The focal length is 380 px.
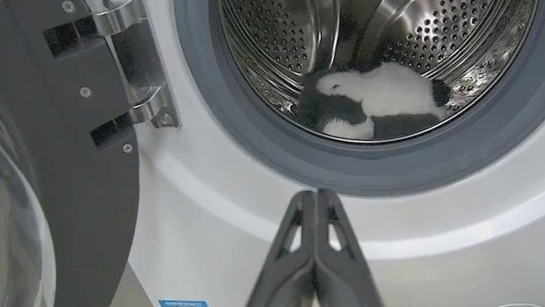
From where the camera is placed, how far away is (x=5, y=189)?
270 millimetres

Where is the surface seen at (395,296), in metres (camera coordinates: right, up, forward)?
(0.155, -0.184, 0.462)

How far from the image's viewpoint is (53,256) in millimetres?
250

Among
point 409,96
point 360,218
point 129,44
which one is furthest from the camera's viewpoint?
point 409,96

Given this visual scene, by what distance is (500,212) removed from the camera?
1.258 ft

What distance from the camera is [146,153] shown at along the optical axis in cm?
39.4

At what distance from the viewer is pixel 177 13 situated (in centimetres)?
32.8

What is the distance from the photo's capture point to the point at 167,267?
0.494 m

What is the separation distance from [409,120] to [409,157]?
10.5cm

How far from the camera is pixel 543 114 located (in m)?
0.318

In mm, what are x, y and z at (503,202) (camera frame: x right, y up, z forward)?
(246, -52, 377)

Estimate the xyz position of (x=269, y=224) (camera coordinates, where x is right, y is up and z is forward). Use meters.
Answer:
(-0.004, -0.084, 0.445)

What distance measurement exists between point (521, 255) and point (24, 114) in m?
0.480

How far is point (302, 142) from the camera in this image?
0.447 metres

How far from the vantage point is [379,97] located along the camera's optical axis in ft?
1.726

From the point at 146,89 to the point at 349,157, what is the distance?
226 mm

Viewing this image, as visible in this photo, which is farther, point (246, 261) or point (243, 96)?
point (246, 261)

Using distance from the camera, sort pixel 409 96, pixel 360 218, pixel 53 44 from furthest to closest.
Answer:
pixel 409 96
pixel 360 218
pixel 53 44

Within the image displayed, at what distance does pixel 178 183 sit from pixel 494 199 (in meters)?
0.336

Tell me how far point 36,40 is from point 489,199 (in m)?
0.415

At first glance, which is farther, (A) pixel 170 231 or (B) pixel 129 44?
(A) pixel 170 231

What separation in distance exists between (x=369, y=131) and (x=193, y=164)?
230 millimetres

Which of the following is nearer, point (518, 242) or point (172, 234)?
point (518, 242)
